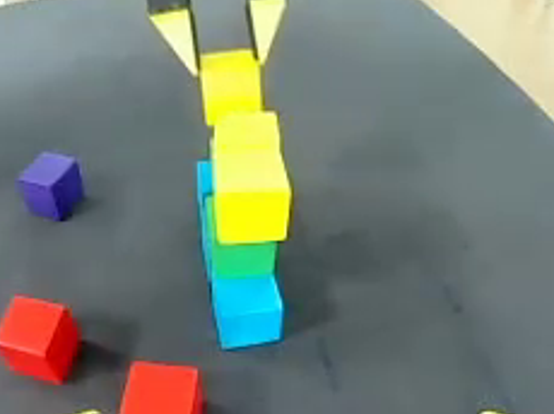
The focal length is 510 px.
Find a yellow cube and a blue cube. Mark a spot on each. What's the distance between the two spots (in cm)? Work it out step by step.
Yellow cube: pixel (254, 193), depth ≈ 20.5 cm
Blue cube: pixel (249, 306), depth ≈ 23.9 cm
Offset in the image plane ≈ 5.1 cm
Depth offset = 23.9 - 20.5 = 3.4 cm
Distance = √(offset in the image plane² + depth offset²) = √(5.1² + 3.4²) = 6.1 cm
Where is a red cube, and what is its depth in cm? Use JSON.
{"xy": [162, 398], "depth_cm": 19.8}
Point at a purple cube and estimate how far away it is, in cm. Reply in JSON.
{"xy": [49, 186], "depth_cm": 28.2}
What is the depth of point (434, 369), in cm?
25.5
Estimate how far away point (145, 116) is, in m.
0.392
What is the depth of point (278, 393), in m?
0.238
